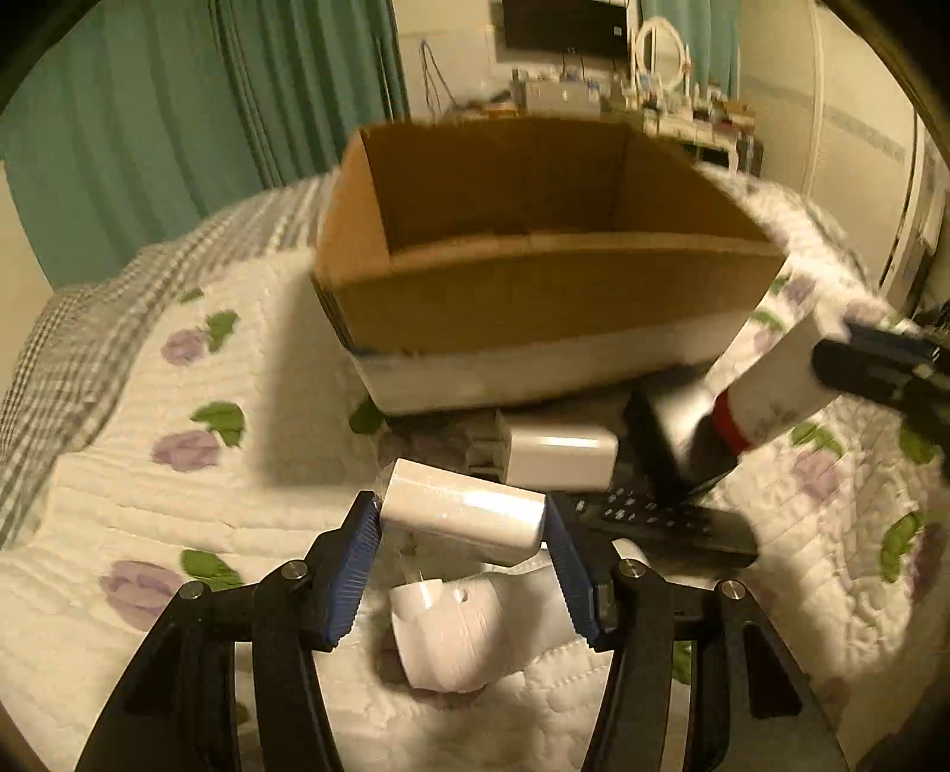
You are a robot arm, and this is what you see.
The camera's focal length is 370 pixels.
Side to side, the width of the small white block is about 22 millimetres.
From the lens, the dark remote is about 138 millimetres away.
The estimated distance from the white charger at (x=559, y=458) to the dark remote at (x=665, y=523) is 59 millimetres.
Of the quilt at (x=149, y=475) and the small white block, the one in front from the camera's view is the small white block.
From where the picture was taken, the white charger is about 151 millimetres away.
